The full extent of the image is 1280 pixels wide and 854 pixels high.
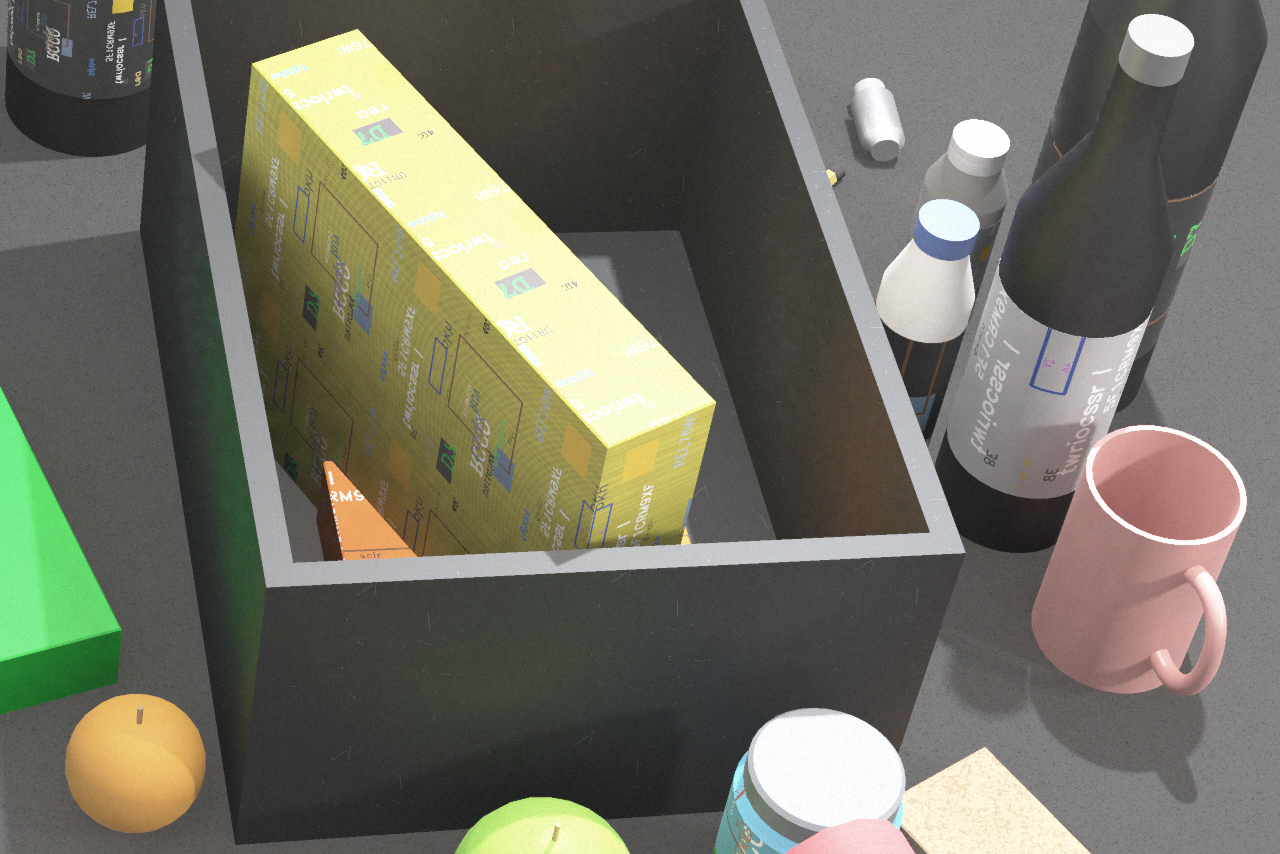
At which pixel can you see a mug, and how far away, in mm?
(1134,580), 1562 mm

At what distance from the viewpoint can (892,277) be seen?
5.361 ft

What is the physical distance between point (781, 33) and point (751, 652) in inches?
23.35

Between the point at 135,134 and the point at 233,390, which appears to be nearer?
the point at 233,390

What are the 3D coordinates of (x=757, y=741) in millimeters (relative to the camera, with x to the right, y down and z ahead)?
(50, 133, 1416)

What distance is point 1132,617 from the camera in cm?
157.8

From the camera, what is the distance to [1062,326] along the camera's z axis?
1564mm

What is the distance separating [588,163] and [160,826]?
470mm

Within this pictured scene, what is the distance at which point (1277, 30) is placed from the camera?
2020 mm

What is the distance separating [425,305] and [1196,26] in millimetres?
400

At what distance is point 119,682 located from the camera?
152.2cm

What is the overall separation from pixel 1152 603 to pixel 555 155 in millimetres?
401

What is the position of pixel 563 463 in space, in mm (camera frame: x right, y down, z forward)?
(-32, 15, 1407)

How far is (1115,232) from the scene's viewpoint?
1.533 meters

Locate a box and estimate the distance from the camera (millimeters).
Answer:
(444, 330), 1450 millimeters

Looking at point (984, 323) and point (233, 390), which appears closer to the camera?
point (233, 390)

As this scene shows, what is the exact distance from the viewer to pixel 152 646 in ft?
5.053

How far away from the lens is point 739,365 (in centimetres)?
169.9

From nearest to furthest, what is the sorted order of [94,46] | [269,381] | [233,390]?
[233,390] < [269,381] < [94,46]
